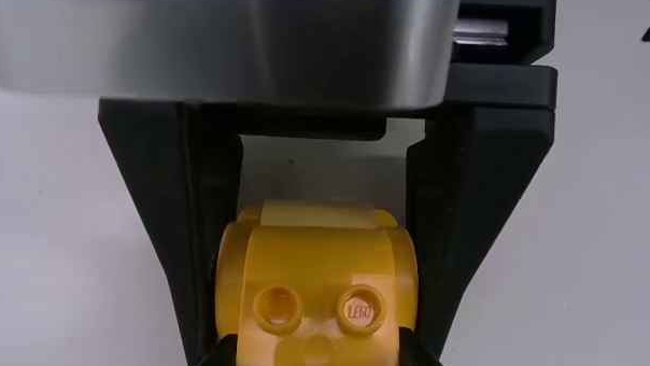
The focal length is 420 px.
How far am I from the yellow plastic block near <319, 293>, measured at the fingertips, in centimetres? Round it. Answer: 2 centimetres, roughly.
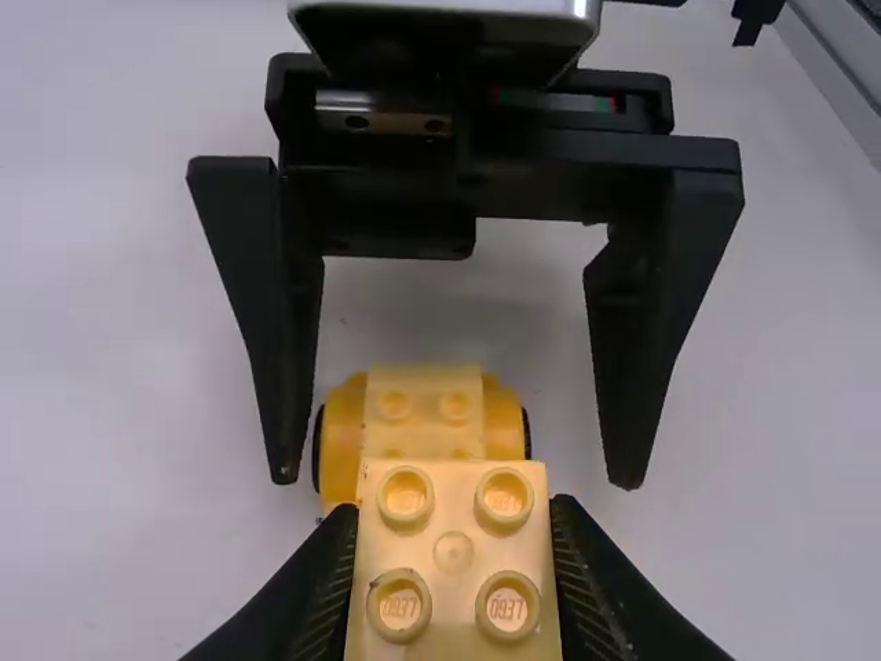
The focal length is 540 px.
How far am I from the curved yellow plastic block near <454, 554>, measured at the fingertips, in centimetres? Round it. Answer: 1 centimetre, roughly.
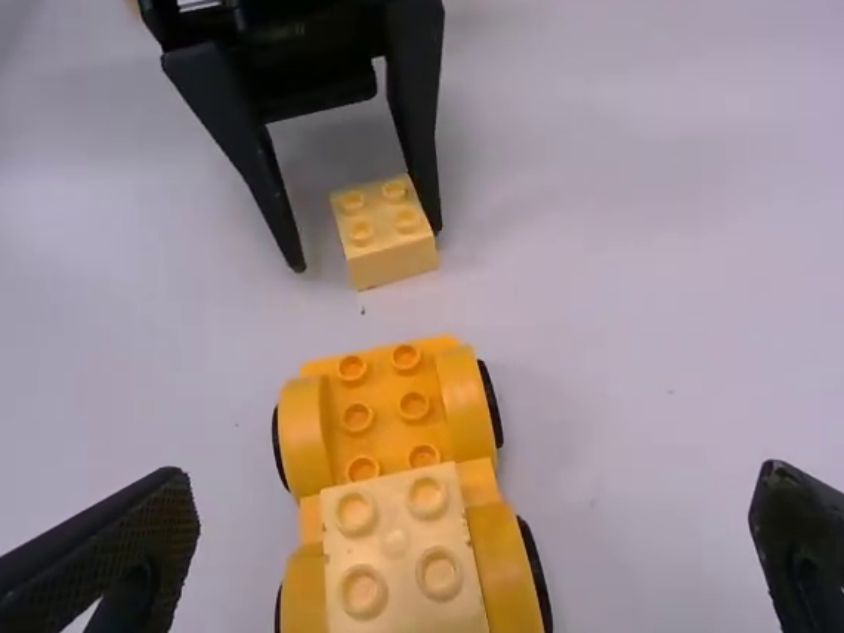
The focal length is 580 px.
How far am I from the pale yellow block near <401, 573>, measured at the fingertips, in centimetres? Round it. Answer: 4 centimetres, roughly.
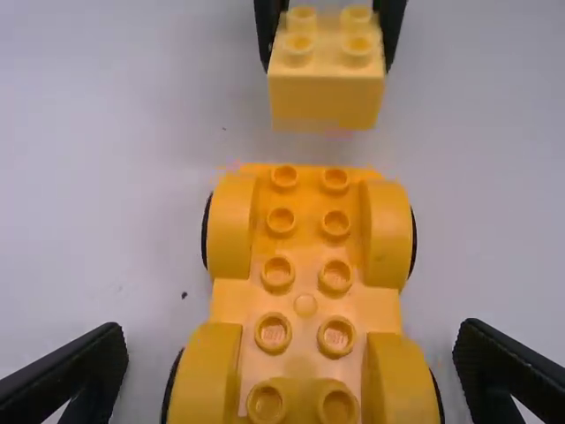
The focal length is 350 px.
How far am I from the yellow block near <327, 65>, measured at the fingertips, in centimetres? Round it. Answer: 8 centimetres, roughly.
